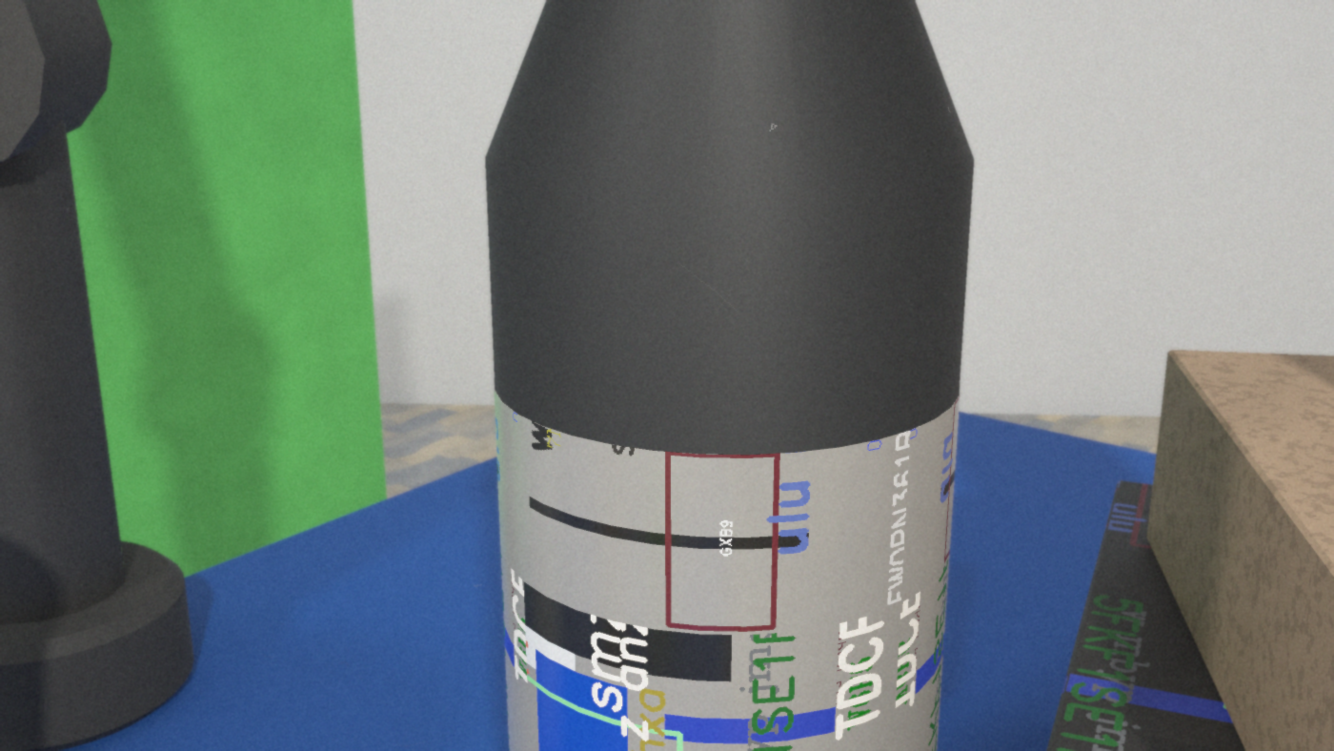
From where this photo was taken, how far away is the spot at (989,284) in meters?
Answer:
about 2.77 meters
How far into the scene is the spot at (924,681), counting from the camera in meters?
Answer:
about 0.21 meters
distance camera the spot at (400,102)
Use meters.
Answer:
about 2.73 meters
